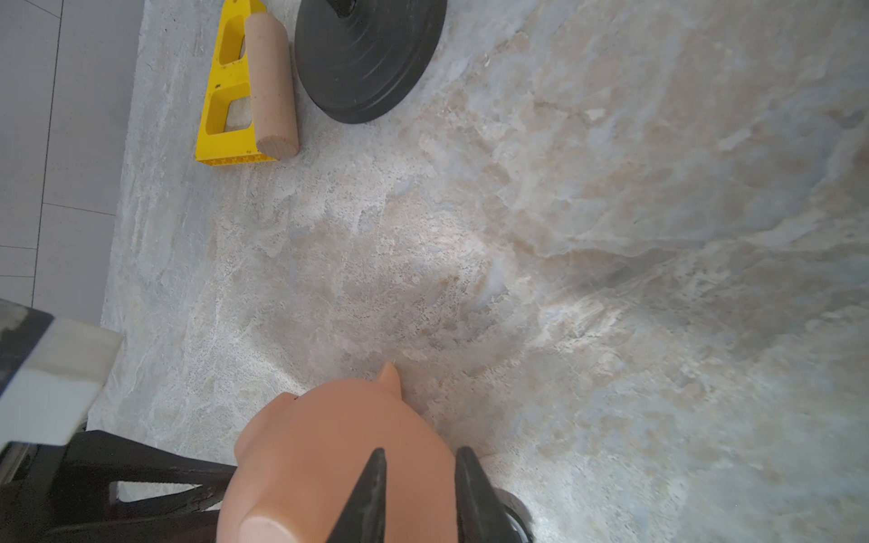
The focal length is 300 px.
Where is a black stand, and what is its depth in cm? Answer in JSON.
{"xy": [366, 44], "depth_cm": 19.5}
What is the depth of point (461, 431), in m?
0.183
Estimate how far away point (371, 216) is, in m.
0.213
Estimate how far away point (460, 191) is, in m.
0.183
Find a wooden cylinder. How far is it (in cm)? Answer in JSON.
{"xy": [267, 44], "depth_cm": 23.0}
